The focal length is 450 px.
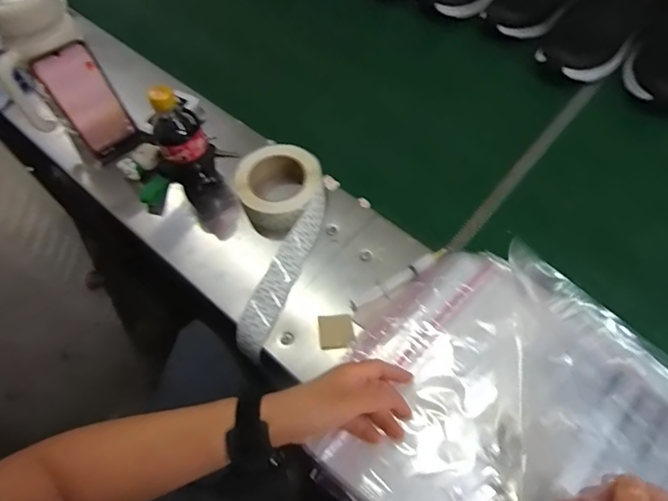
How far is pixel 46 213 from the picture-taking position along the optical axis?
2.330 ft

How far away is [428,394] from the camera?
0.454 meters

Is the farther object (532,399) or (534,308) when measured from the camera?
(534,308)

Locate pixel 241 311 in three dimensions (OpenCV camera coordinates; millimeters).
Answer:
(-114, 76, 554)

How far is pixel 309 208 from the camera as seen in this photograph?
23.01 inches

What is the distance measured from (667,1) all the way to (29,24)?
96.5 cm

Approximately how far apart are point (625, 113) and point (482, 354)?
53.4 cm

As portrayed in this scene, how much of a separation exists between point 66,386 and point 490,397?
2.744 feet

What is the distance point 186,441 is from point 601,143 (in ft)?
2.518

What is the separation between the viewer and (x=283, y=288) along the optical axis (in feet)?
1.865

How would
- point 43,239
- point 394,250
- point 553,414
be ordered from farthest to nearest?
point 43,239
point 394,250
point 553,414

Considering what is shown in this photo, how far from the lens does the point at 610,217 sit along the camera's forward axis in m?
0.755

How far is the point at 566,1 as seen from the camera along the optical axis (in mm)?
775

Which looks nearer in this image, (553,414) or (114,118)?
(553,414)

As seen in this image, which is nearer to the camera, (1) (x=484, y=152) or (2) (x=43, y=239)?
(2) (x=43, y=239)

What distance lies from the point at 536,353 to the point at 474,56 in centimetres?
55.9

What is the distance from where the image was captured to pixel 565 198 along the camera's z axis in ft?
2.553

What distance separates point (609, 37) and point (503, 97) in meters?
0.199

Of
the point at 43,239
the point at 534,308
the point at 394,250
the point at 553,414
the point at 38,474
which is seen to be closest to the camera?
the point at 38,474

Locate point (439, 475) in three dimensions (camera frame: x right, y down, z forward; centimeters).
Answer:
(9.8, 20.9, 41.6)

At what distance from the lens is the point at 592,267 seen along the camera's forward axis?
76.5cm

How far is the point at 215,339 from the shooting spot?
0.636m

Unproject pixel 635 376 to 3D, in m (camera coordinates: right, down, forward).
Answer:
(0.303, 0.126, 0.450)
